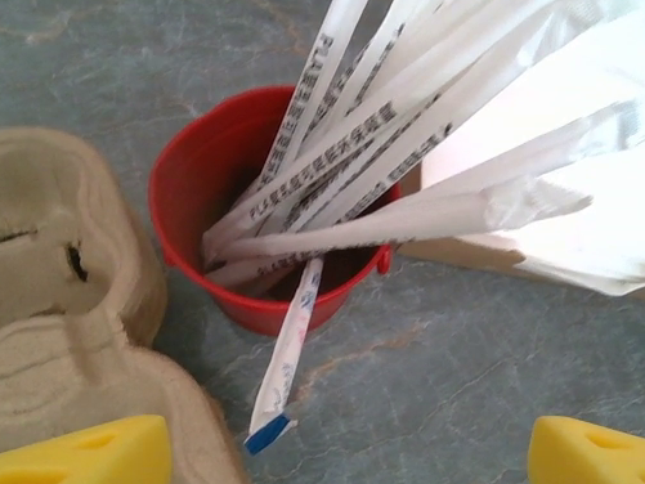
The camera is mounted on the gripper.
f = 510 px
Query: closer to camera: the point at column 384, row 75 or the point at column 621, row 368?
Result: the point at column 384, row 75
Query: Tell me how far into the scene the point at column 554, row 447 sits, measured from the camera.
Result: 8.1 cm
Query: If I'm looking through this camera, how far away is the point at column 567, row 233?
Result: 28.1 cm
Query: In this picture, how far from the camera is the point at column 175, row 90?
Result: 33.9 cm
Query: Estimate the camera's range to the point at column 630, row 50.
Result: 32.4 cm
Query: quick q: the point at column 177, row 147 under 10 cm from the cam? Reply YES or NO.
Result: NO
